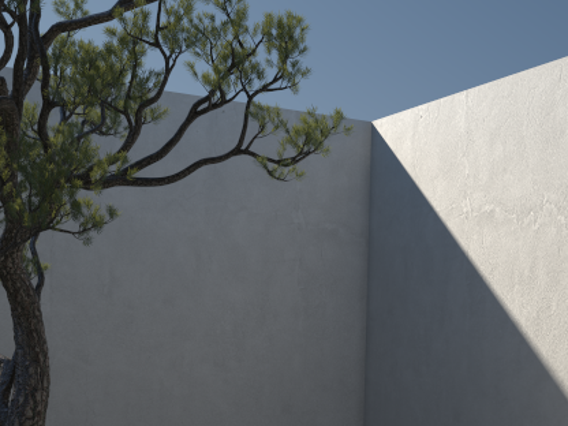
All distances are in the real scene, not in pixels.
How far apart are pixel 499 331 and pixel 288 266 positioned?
1.87 metres

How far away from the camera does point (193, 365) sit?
8280mm

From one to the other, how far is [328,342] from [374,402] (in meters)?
0.55

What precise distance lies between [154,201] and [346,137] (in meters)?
1.55

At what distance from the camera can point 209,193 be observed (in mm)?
8468

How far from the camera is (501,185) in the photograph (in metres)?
7.48

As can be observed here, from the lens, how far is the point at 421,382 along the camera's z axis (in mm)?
8117

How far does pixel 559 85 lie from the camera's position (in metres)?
7.05

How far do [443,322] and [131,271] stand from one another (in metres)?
2.09

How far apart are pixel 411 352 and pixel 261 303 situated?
1.12 meters

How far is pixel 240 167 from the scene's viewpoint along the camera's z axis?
8.58m

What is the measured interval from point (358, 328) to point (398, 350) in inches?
19.8

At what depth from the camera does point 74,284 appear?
800 cm

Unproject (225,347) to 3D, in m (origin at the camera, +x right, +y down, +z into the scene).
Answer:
(-0.40, 0.93, 8.39)

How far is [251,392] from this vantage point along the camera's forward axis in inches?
332

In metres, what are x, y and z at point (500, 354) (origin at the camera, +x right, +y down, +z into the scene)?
(1.32, 0.86, 7.31)

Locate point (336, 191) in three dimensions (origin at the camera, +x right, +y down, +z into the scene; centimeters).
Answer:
(38, -15, 889)

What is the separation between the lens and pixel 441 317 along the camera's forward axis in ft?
26.1
